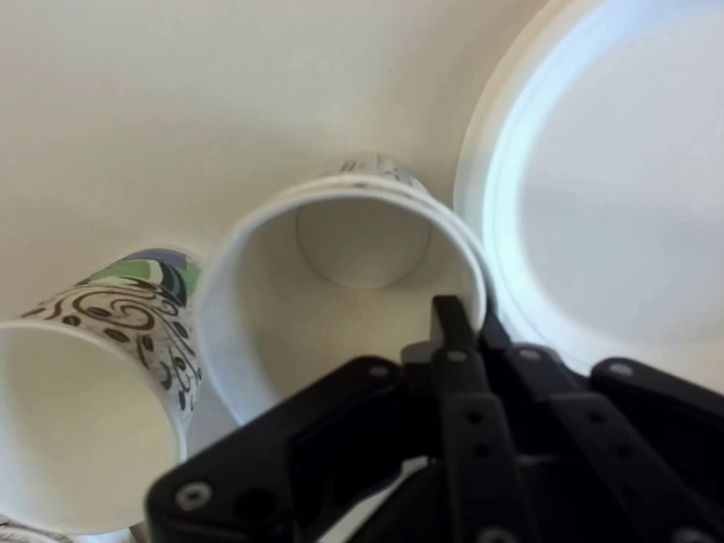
The distance from the camera to the nested cups at (x=345, y=312) comes out to 24 cm.
Of point (x=59, y=513) and point (x=311, y=68), nearest the camera position is point (x=59, y=513).
The camera is separated from point (x=557, y=83) by 24 cm.
The z-distance from the camera to point (x=608, y=464) is 9 cm.
Point (x=335, y=232) appears at a camera distance of 25 cm.
From the look of it, point (x=693, y=31) is 24 cm from the camera.
